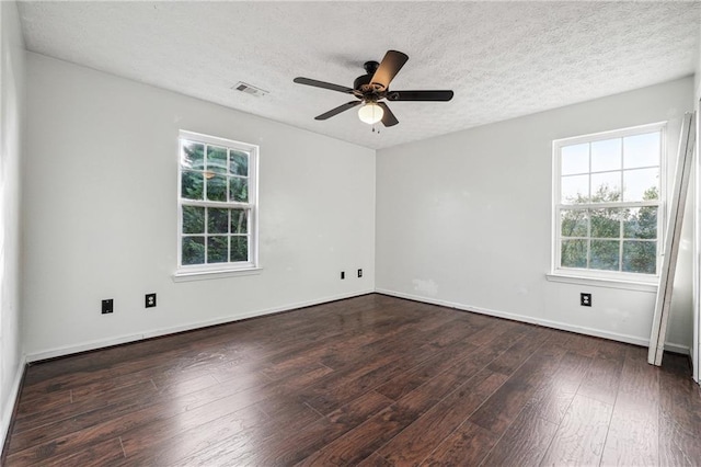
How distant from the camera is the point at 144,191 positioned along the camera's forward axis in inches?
120

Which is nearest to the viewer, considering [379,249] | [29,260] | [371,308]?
[29,260]

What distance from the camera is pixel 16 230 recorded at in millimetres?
2209

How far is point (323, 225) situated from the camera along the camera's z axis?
466 cm

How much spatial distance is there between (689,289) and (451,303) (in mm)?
2293

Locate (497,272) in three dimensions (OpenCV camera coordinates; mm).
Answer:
(1841, 486, 3982)

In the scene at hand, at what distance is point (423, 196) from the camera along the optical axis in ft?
15.6

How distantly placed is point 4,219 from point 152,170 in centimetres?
143

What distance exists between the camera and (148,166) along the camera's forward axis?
3.07 metres

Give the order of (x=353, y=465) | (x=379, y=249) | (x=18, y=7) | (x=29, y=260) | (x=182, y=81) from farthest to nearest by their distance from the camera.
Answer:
(x=379, y=249), (x=182, y=81), (x=29, y=260), (x=18, y=7), (x=353, y=465)

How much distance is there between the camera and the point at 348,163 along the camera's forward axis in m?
5.00

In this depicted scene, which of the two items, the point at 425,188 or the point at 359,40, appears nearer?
the point at 359,40

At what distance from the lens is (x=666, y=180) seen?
2.94m

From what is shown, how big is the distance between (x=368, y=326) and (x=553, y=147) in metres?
2.87

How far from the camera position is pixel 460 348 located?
2945mm

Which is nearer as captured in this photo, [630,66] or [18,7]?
[18,7]

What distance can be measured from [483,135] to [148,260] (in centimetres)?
408

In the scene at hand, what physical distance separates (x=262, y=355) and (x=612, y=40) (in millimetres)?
3595

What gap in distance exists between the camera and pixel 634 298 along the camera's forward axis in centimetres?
304

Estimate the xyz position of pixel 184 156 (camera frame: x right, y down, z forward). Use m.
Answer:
(-1.76, -0.82, 3.38)

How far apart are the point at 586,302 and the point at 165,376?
13.0ft

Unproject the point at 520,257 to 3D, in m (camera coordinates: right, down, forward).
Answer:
(2.03, 0.28, 3.79)

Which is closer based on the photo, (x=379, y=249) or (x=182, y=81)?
(x=182, y=81)
